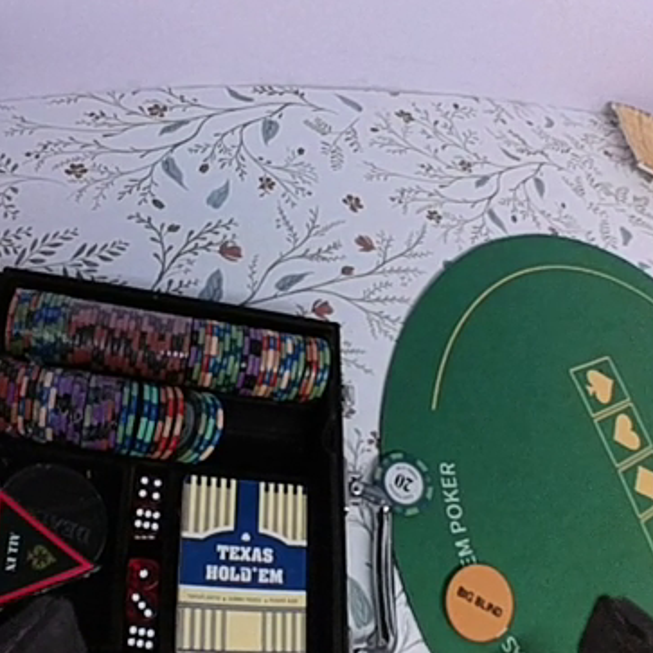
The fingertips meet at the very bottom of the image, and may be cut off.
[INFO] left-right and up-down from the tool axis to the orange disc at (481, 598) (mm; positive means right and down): (+92, +210)
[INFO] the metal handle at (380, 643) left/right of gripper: right
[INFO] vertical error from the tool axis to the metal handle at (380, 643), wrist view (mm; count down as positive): +206
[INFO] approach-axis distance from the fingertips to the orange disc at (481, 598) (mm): 178
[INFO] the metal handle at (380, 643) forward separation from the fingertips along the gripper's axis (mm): 145
